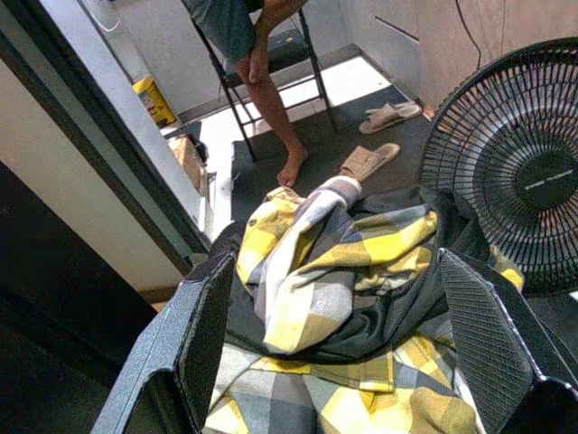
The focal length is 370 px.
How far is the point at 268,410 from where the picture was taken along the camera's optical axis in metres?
0.295

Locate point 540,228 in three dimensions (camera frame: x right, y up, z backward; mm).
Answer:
(344, -15, -514)

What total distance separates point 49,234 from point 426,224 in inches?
13.58

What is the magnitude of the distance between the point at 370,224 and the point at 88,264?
0.285m

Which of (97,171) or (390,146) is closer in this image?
(97,171)

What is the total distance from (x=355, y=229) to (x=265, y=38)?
1134 mm

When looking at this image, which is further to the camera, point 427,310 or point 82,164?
point 82,164

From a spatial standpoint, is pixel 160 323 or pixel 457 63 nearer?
pixel 160 323

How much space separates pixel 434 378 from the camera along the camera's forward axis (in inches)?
11.49

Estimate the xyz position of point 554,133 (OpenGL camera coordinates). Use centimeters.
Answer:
(34.1, 11.0, -48.3)

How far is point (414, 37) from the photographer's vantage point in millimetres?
1310

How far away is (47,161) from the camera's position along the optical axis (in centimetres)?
89.9

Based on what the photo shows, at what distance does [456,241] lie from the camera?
0.329 meters

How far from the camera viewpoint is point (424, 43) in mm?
1255

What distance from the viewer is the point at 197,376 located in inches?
3.09

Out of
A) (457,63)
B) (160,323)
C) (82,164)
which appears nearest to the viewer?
(160,323)

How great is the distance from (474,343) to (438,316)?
0.245 meters

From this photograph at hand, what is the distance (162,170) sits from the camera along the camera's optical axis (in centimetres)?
115.5

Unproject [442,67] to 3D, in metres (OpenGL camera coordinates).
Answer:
(0.484, 0.485, -1.190)

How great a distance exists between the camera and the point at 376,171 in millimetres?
1330

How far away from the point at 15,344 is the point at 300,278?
0.214 metres

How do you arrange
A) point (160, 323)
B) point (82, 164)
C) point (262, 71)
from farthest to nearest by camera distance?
point (262, 71)
point (82, 164)
point (160, 323)

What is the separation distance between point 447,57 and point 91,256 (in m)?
1.149
